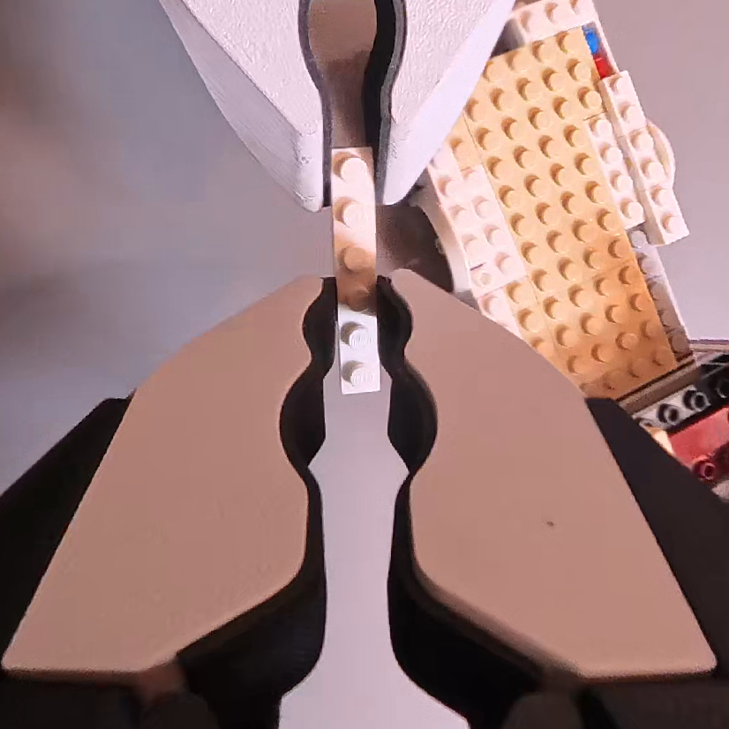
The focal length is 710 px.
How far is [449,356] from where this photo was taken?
0.10 m

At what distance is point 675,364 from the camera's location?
0.20m

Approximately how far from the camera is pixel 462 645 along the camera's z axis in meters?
0.07

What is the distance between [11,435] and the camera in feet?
0.59

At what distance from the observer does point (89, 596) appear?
71 mm

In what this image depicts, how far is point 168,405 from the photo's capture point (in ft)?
0.31
